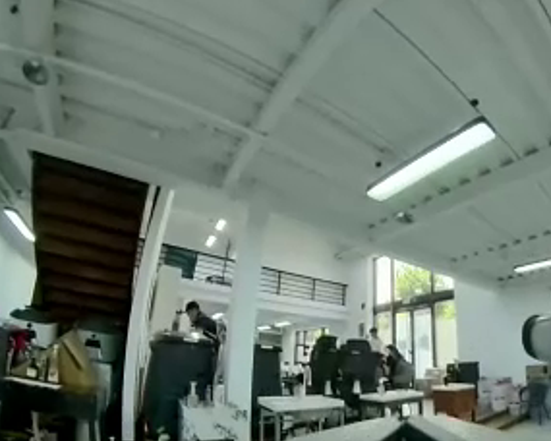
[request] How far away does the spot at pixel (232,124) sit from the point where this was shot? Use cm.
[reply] Around 221.7 centimetres
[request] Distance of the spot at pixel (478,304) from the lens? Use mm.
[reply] Around 4673 millimetres
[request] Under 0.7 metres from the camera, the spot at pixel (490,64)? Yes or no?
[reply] No
